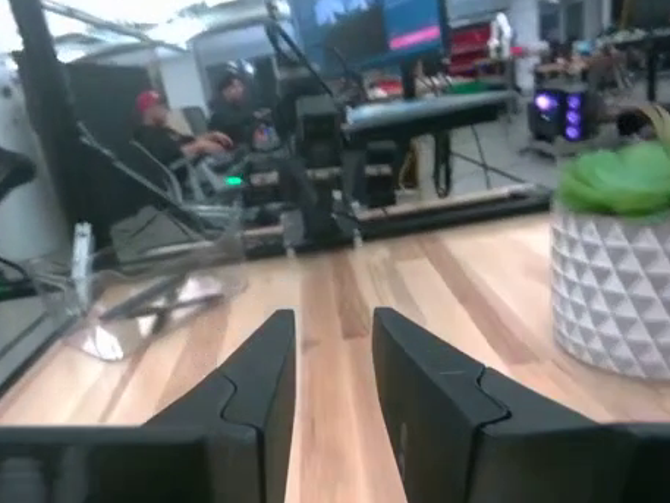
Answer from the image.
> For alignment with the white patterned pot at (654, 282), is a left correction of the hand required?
no
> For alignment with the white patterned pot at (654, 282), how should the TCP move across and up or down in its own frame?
Right: 9.5 inches, down: 3.3 inches.
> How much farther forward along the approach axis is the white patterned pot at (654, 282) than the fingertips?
Approx. 7.8 inches.
